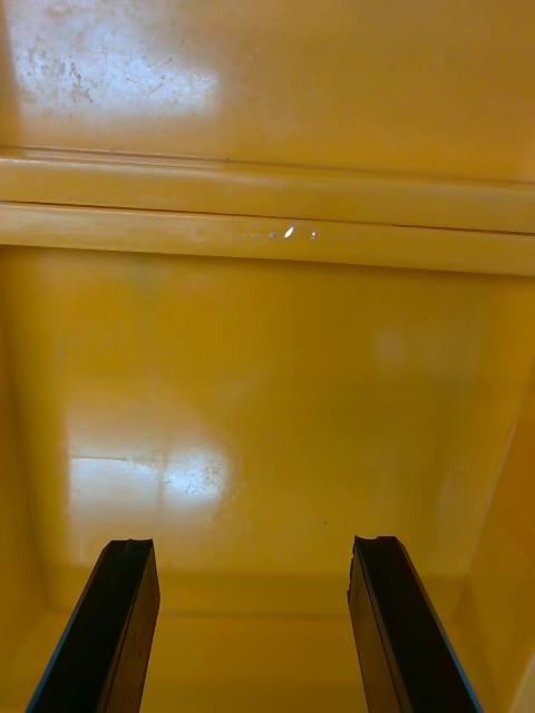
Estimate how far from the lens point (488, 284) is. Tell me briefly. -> Close to 23.5cm.
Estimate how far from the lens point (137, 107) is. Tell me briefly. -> Close to 20.2cm.
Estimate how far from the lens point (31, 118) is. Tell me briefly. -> Close to 20.3cm.
